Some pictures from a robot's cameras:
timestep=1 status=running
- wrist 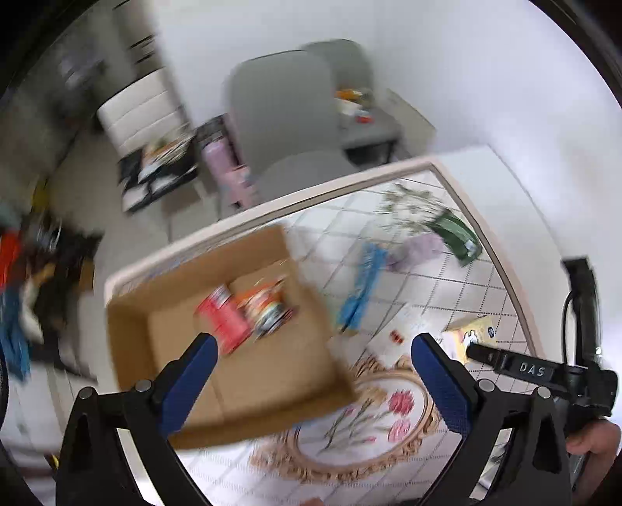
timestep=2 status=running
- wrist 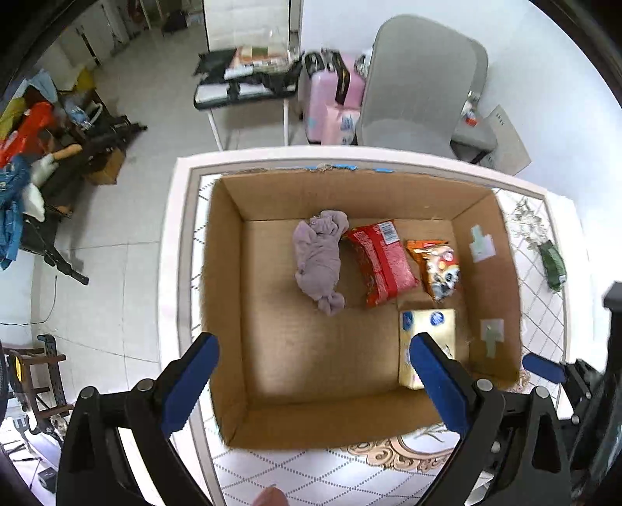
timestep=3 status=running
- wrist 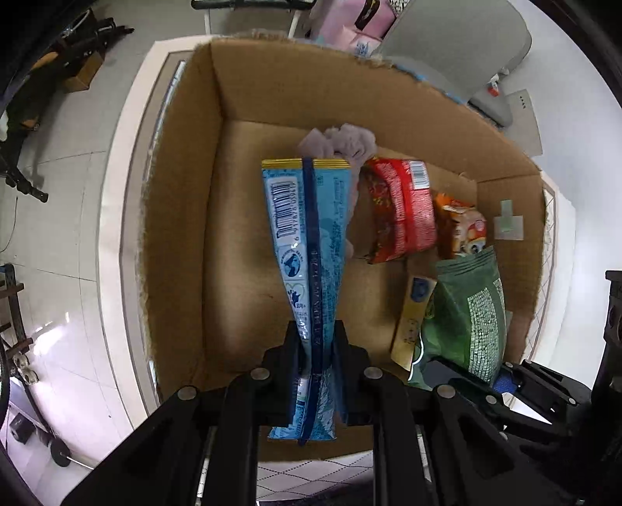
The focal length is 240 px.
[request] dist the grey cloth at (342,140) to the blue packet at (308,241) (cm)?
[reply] roughly 10.5 cm
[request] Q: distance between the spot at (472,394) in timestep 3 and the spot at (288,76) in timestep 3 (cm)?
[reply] roughly 21.5 cm
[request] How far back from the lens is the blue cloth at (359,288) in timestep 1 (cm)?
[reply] roughly 37.3 cm
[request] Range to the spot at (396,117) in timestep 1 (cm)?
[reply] roughly 96.1 cm
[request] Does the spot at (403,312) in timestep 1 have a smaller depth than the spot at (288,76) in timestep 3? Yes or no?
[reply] no
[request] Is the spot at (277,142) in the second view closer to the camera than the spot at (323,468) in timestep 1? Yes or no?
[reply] no
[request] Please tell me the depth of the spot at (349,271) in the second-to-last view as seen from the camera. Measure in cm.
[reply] roughly 30.0 cm
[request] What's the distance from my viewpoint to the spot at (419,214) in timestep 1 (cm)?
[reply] roughly 44.7 cm
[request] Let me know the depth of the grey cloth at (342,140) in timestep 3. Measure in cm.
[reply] roughly 15.8 cm
